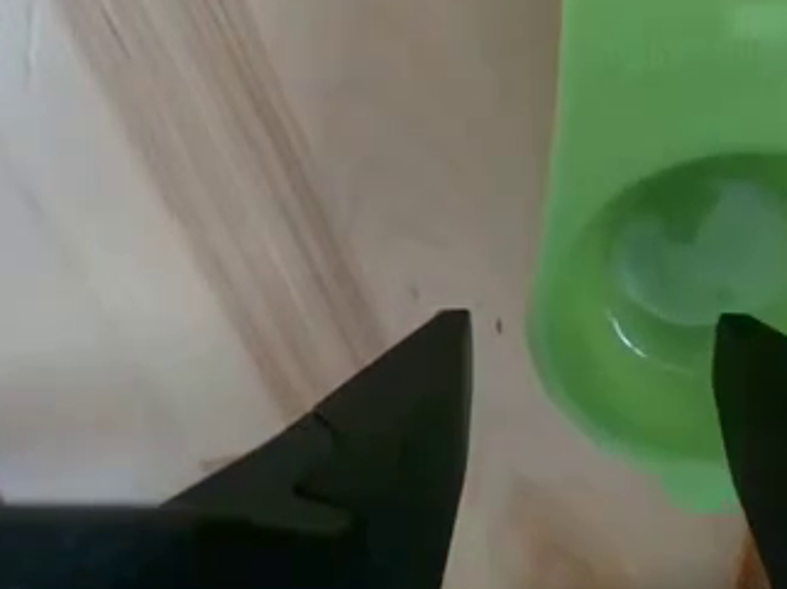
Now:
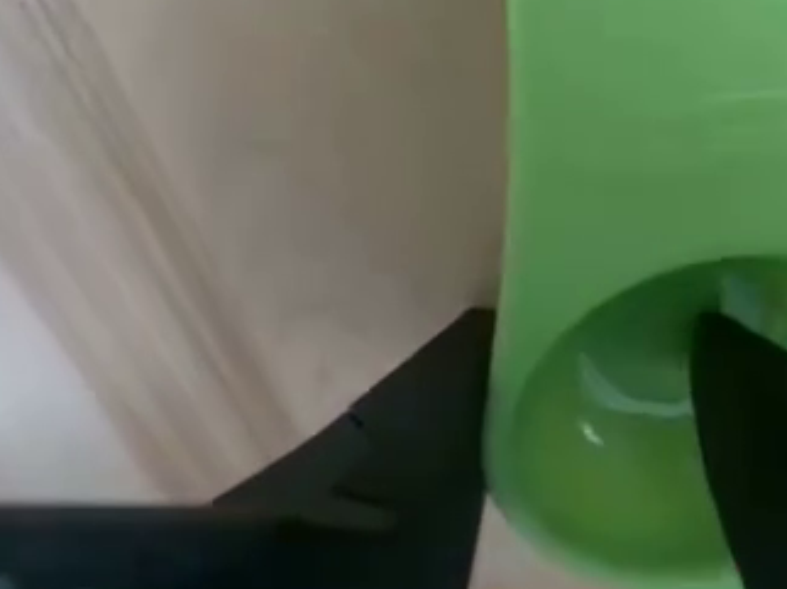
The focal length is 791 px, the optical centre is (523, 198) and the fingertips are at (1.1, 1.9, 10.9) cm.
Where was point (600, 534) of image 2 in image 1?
[627, 420]
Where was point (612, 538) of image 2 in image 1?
[636, 426]
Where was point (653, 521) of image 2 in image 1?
[670, 418]
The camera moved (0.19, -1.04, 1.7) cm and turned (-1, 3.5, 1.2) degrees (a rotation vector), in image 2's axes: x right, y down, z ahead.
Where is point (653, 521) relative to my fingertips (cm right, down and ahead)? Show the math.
Same point in image 1: (670, 418)
Lens distortion: small
With the camera's turn undone = (670, 418) rotated by (1, -3.5, -1.2) degrees = (624, 399)
Disparity in y = 399 − 521 = -122 px
Pixels from centre = 399 − 198 = 201 px
Depth = (focal length × move down − pixels from centre × move ahead) / disparity = (791 × (-1.04) − 201 × 1.7) / (-122) = (-822.64 − 341.7) / (-122) = -1164.34 / (-122) = 9.5 cm
Right of the camera = (x − centre x) × depth / focal length = (653 − 523) × 9.5 / 791 = 1.6 cm
Down from the camera = (y − centre y) × depth / focal length = (521 − 198) × 9.5 / 791 = 3.9 cm
From the fingertips = (right, down, depth) − fingertips = (1.6, 3.9, 9.5) − (1.1, 1.9, 10.9) = (0.5, 2.0, -1.4) cm
Between the fingers? maybe
